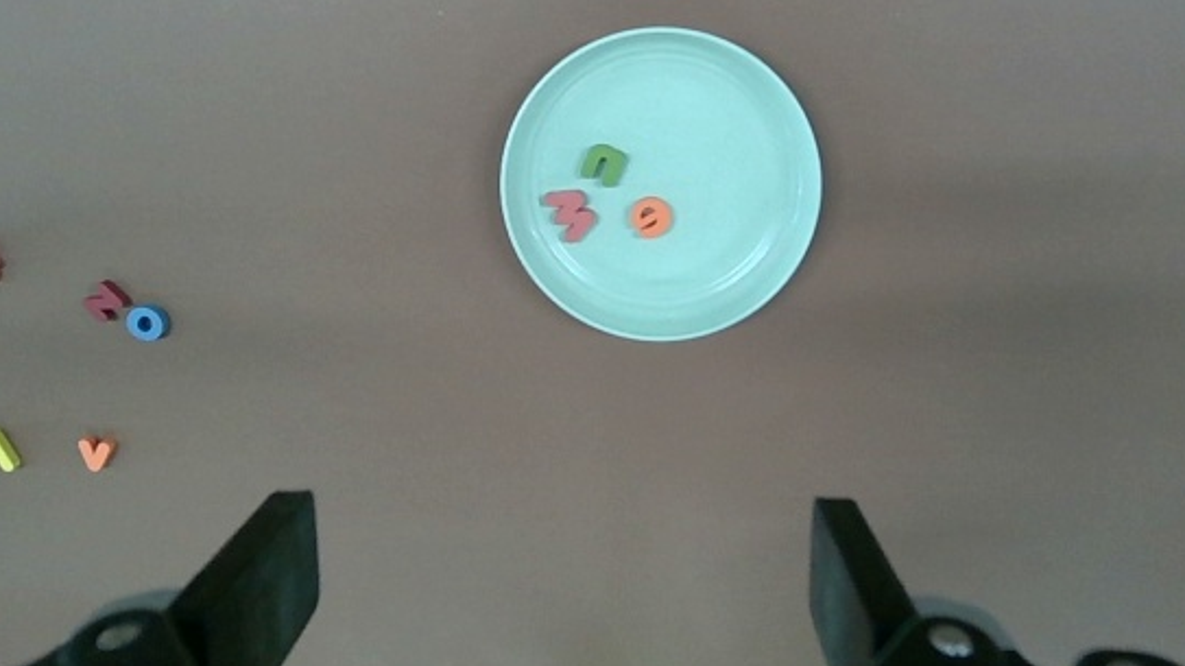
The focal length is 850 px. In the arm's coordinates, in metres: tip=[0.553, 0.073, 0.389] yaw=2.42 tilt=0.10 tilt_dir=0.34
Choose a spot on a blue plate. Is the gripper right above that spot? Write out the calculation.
Blue plate: at (712, 129)
Where the gripper would land: (635, 177)
Offset right in the image ~ 0.049 m
Offset up in the image ~ 0.031 m
Image right, in the arm's axes = (cos(yaw), sin(yaw)) = (cos(2.42), sin(2.42)) = (-0.751, 0.661)
Image up, in the arm's axes = (-sin(yaw), cos(yaw)) = (-0.661, -0.751)
Move = offset right * image right + offset up * image up = 0.049 * (-0.751, 0.661) + 0.031 * (-0.661, -0.751) = (-0.057, 0.009) m
Target = tip + move = (0.553, 0.073) + (-0.057, 0.009) = (0.496, 0.082) m
Distance to move = sqrt((-0.057)**2 + 0.009**2) = 0.058 m
Lined up (within 0.02 m)? 0.058 >= 0.02, so no
